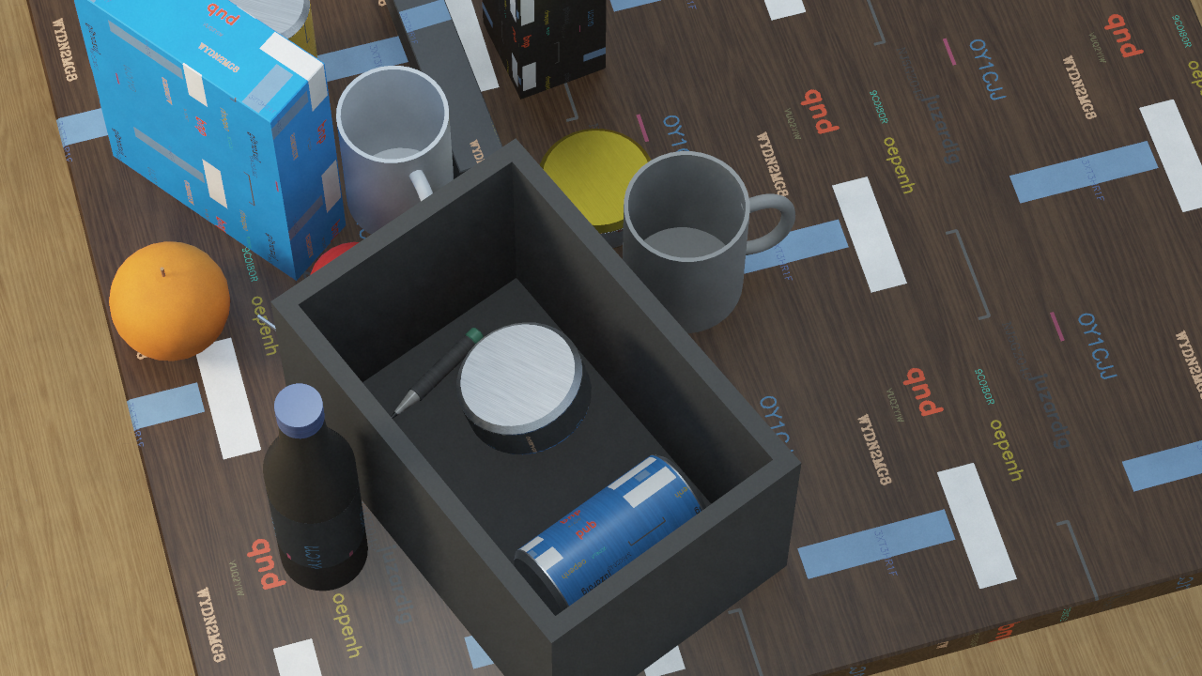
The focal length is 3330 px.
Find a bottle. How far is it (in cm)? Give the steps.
Pixel: (314, 495)
Edge pixels: (268, 495), (357, 478)
Span in pixels = √((357 - 268)² + (495 - 478)²) = 91 px
Actual span ≈ 5.8 cm
Depth = focal length × actual span / span in pixels = 3330 × 5.8 / 91 = 212.2 cm
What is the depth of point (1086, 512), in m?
2.29
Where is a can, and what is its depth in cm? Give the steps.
Pixel: (524, 388)
Edge pixels: (464, 415), (582, 361)
Span in pixels = √((582 - 464)² + (415 - 361)²) = 130 px
Actual span ≈ 8.4 cm
Depth = focal length × actual span / span in pixels = 3330 × 8.4 / 130 = 215.2 cm
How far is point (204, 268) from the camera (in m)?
2.29
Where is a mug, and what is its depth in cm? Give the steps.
Pixel: (393, 130)
Edge pixels: (341, 155), (450, 141)
Span in pixels = √((450 - 341)² + (155 - 141)²) = 110 px
Actual span ≈ 7.6 cm
Depth = focal length × actual span / span in pixels = 3330 × 7.6 / 110 = 230.1 cm
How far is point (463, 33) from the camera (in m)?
2.45
